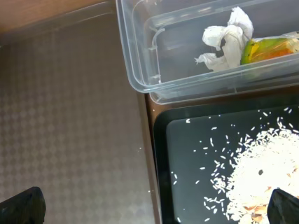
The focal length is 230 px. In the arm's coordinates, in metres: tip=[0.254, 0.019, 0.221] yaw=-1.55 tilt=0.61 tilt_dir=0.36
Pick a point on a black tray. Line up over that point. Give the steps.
Black tray: at (166, 174)
Spot straight below the gripper: (192, 172)
Gap right in the picture ≈ -0.036 m
Gap up in the picture ≈ -0.002 m
Picture right, in the arm's axes = (cos(yaw), sin(yaw)) = (cos(-1.55), sin(-1.55)) = (0.021, -1.000)
Picture up, in the arm's axes = (-sin(yaw), cos(yaw)) = (1.000, 0.021)
Move = gap right × picture right + gap up × picture up = -0.036 × (0.021, -1.000) + (-0.002) × (1.000, 0.021) = (-0.003, 0.036) m
Target = tip + move = (0.254, 0.019) + (-0.003, 0.036) = (0.251, 0.055) m
Distance to move = √((-0.003)² + 0.036²) = 0.036 m
Lined up before moving (within 0.02 m)? 0.036 ≥ 0.02, so no
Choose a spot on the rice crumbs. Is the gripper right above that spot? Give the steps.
Rice crumbs: at (275, 168)
Spot straight below the gripper: (192, 172)
Gap right in the picture ≈ 0.106 m
Gap up in the picture ≈ 0.008 m
Picture right, in the arm's axes = (cos(yaw), sin(yaw)) = (cos(-1.55), sin(-1.55)) = (0.021, -1.000)
Picture up, in the arm's axes = (-sin(yaw), cos(yaw)) = (1.000, 0.021)
Move = gap right × picture right + gap up × picture up = 0.106 × (0.021, -1.000) + 0.008 × (1.000, 0.021) = (0.010, -0.106) m
Target = tip + move = (0.254, 0.019) + (0.010, -0.106) = (0.264, -0.087) m
Distance to move = √(0.010² + (-0.106)²) = 0.106 m
Lined up (within 0.02 m)? 0.106 ≥ 0.02, so no
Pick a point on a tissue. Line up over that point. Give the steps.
Tissue: at (228, 40)
Spot straight below the gripper: (192, 172)
Gap right in the picture ≈ 0.052 m
Gap up in the picture ≈ 0.169 m
Picture right, in the arm's axes = (cos(yaw), sin(yaw)) = (cos(-1.55), sin(-1.55)) = (0.021, -1.000)
Picture up, in the arm's axes = (-sin(yaw), cos(yaw)) = (1.000, 0.021)
Move = gap right × picture right + gap up × picture up = 0.052 × (0.021, -1.000) + 0.169 × (1.000, 0.021) = (0.170, -0.048) m
Target = tip + move = (0.254, 0.019) + (0.170, -0.048) = (0.424, -0.029) m
Distance to move = √(0.170² + (-0.048)²) = 0.177 m
Lined up before moving (within 0.02 m)? 0.177 ≥ 0.02, so no
